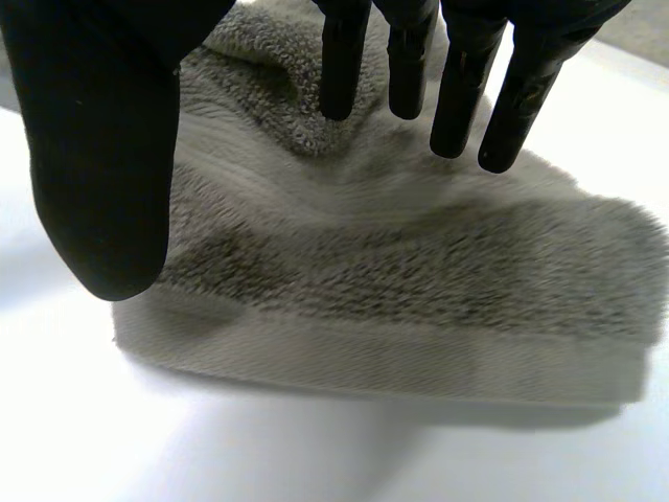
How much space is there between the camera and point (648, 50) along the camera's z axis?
0.618 m

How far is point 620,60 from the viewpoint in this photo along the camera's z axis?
0.609 meters

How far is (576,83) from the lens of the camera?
1.726 feet

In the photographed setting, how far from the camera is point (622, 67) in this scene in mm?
586

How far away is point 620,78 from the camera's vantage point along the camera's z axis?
0.550 meters

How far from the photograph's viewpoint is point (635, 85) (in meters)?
0.540

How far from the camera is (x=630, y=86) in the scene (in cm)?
53.5
